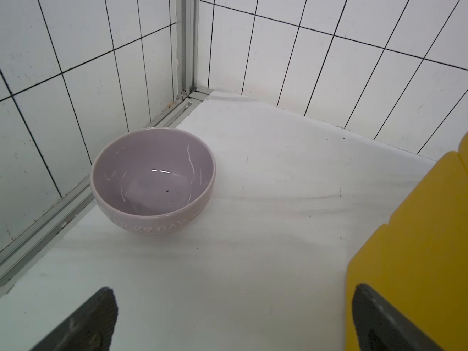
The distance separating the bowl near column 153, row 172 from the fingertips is 204 millimetres.
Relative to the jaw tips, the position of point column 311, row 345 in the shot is lower.
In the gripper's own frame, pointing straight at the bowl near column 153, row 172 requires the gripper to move down.
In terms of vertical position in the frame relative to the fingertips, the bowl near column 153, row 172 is further up.
